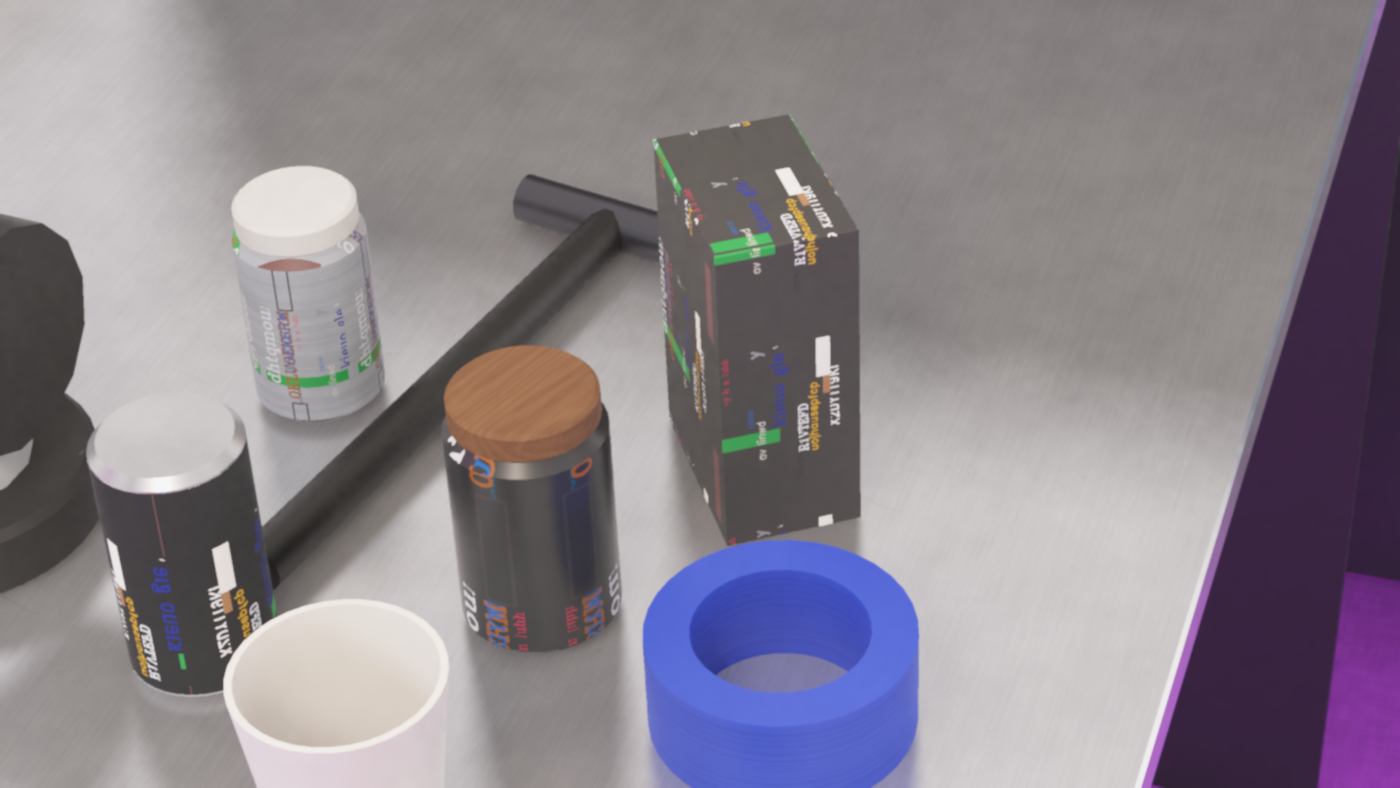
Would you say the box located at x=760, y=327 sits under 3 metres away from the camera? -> yes
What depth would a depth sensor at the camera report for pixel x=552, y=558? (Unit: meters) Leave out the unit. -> 1.22
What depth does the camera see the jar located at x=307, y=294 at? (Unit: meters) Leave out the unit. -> 1.35
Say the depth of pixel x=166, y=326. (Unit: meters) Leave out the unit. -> 1.47
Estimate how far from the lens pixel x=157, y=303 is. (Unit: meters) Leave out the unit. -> 1.49
